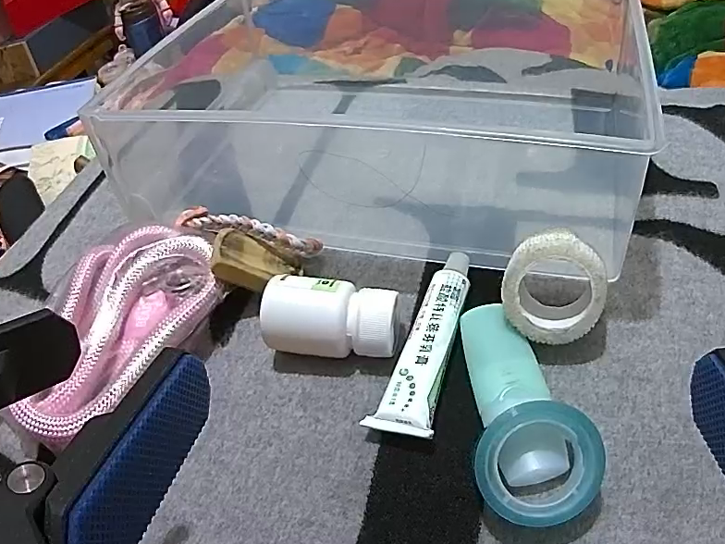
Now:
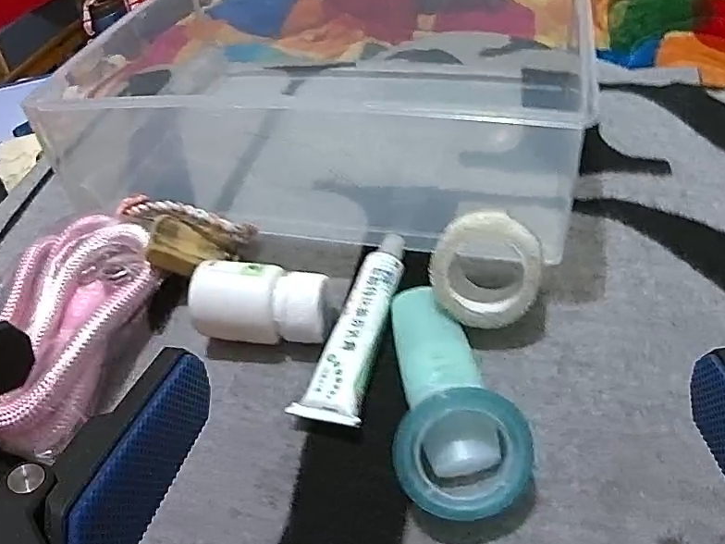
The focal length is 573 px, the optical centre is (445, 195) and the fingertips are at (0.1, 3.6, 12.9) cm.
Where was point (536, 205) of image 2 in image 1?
[592, 225]
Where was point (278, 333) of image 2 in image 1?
[350, 347]
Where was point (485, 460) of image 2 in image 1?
[554, 469]
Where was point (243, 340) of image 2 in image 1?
[312, 353]
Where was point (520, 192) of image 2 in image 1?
[577, 213]
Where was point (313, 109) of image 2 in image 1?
[370, 127]
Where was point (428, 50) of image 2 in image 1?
[472, 67]
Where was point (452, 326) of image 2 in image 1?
[521, 342]
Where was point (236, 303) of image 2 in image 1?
[308, 318]
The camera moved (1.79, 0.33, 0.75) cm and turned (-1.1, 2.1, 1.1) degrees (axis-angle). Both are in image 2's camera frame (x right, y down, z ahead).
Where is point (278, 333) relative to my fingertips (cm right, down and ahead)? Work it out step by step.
In image 1: (350, 347)
Lens distortion: too large to triangulate
Depth ≈ 19.2 cm
Right of the camera ≈ -5.9 cm
Down from the camera ≈ 4.9 cm
From the fingertips = (right, down, depth) - fingertips = (-5.9, 4.9, 19.2) - (0.1, 3.6, 12.9) = (-6.0, 1.3, 6.3) cm
Is that point where the fingertips would close? no
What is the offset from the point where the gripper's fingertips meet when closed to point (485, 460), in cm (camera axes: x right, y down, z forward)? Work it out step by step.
In image 1: (554, 469)
Lens distortion: too large to triangulate
Depth ≈ 15.7 cm
Right of the camera ≈ 1.2 cm
Down from the camera ≈ 7.9 cm
From the fingertips = (right, down, depth) - fingertips = (1.2, 7.9, 15.7) - (0.1, 3.6, 12.9) = (1.1, 4.3, 2.8) cm
Is that point where the fingertips would close? no
